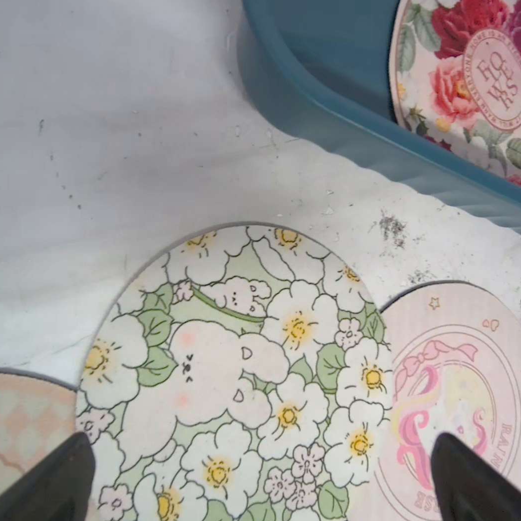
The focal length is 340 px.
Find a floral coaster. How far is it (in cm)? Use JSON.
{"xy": [233, 406], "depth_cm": 18.5}
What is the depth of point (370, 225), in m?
0.212
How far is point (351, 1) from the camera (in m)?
0.204
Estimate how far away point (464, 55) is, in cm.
22.1
